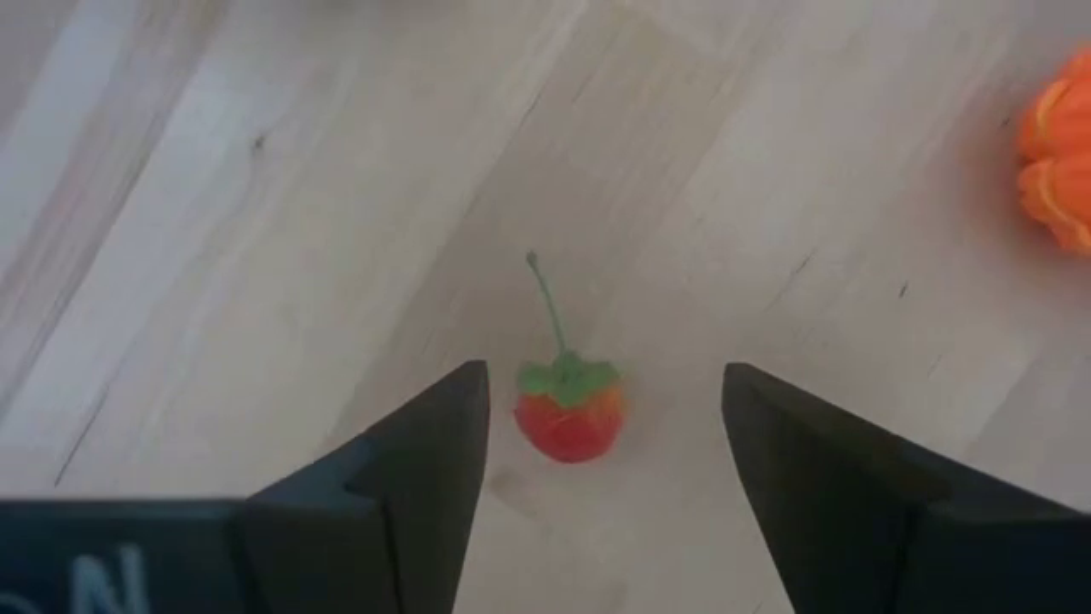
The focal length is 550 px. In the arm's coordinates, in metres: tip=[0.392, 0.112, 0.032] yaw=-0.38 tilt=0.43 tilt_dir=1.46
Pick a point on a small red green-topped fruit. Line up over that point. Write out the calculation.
Small red green-topped fruit: pixel (568, 410)
Where the gripper would land: (599, 382)
Offset right in the picture ≈ -0.008 m
Offset up in the picture ≈ -0.006 m
Picture right, in the arm's axes = (cos(yaw), sin(yaw)) = (cos(-0.38), sin(-0.38)) = (0.929, -0.371)
Picture up, in the arm's axes = (-sin(yaw), cos(yaw)) = (0.371, 0.929)
Move = offset right * picture right + offset up * picture up = -0.008 * (0.929, -0.371) + (-0.006) * (0.371, 0.929) = (-0.010, -0.003) m
Goal = tip + move = (0.392, 0.112) + (-0.010, -0.003) = (0.382, 0.109) m
Distance to move = sqrt((-0.010)^2 + (-0.003)^2) = 0.010 m
Lined up before moving (within 0.02 m)? 0.010 < 0.02, so yes
